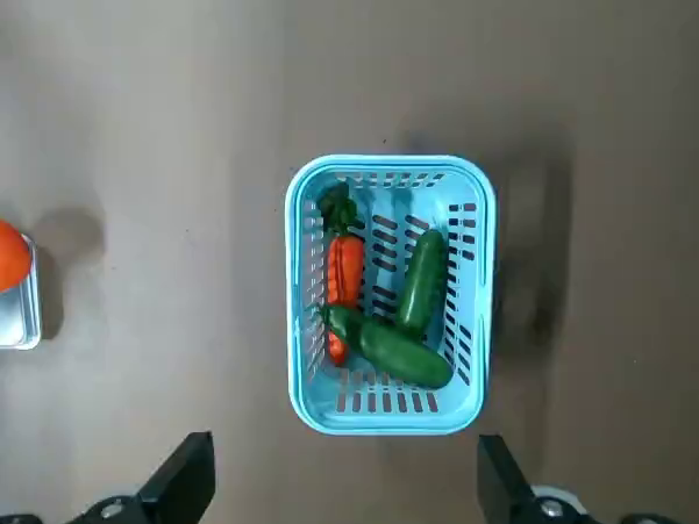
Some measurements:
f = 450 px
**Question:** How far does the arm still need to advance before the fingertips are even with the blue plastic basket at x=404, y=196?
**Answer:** 17.0 inches.

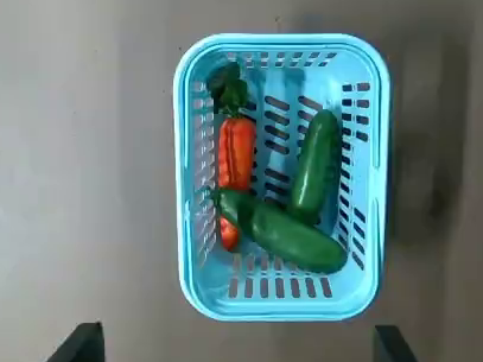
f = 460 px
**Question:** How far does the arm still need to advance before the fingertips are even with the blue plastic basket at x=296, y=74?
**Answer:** 16.8 inches.

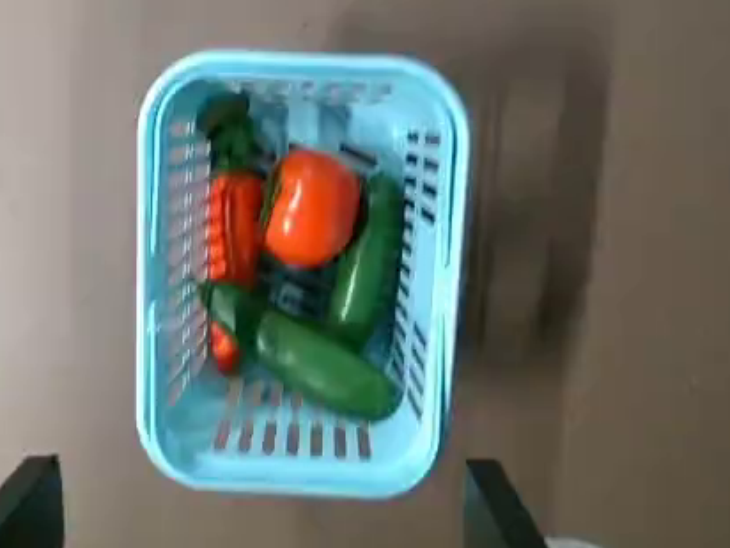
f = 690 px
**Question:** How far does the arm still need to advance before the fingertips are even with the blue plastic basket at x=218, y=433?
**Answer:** 12.4 inches.

